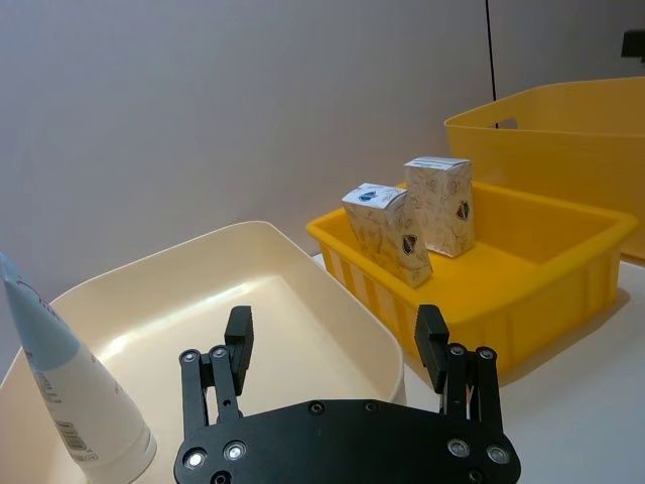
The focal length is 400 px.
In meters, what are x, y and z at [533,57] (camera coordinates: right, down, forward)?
(0.311, -0.273, 0.576)

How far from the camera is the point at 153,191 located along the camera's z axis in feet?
1.42

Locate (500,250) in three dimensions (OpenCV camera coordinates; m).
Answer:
(0.187, 0.007, 0.414)

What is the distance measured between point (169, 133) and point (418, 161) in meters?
0.27

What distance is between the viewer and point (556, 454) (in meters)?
0.22

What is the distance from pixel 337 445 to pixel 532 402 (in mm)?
199

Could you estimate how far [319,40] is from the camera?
0.45m

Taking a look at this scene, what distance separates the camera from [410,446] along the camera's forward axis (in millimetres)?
111

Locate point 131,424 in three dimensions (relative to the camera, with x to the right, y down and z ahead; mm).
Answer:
(-132, 125, 272)

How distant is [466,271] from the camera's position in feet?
1.31

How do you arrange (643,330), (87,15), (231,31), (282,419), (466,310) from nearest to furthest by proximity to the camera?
(282,419) < (466,310) < (643,330) < (87,15) < (231,31)

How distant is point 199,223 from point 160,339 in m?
0.14

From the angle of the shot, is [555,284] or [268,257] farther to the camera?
[268,257]

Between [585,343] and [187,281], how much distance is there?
0.39 metres

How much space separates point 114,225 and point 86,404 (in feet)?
0.77

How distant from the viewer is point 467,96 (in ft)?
1.81

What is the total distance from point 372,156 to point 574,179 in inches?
9.44

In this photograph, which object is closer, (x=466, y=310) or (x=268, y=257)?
(x=466, y=310)

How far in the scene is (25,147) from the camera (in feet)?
1.23

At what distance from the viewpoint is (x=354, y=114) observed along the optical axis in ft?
1.62

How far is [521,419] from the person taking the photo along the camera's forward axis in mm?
245

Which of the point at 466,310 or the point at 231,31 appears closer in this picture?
the point at 466,310

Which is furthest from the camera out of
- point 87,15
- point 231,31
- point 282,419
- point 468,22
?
point 468,22
